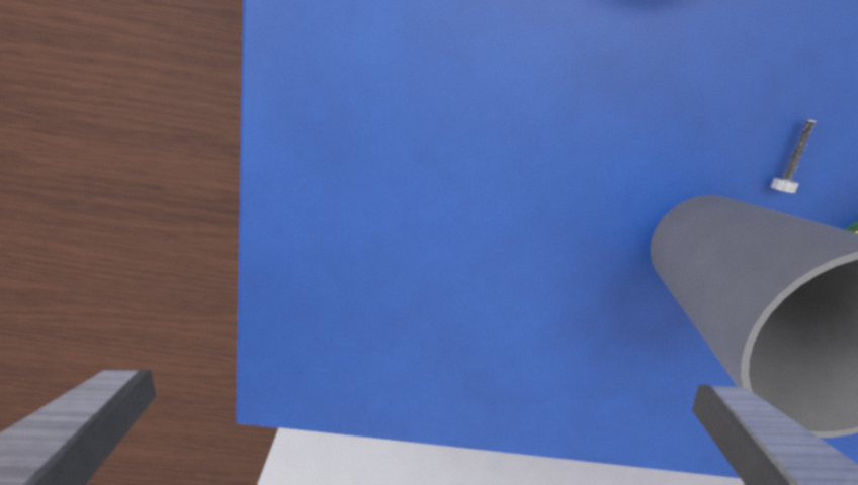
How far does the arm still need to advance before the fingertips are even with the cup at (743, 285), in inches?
about 4 inches
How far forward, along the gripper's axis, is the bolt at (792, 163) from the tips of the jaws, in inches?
about 8 inches
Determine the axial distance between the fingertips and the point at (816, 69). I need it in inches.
about 8 inches
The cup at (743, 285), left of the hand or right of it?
right
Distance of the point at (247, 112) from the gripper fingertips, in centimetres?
about 22 centimetres
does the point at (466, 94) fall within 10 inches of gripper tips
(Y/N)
Y
